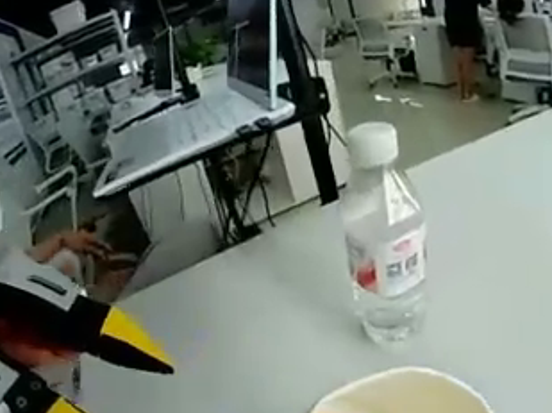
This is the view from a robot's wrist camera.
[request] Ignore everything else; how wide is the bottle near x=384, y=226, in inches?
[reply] Approximately 2.1 inches.
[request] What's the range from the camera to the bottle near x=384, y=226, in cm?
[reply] It's roughly 23.0 centimetres from the lens.
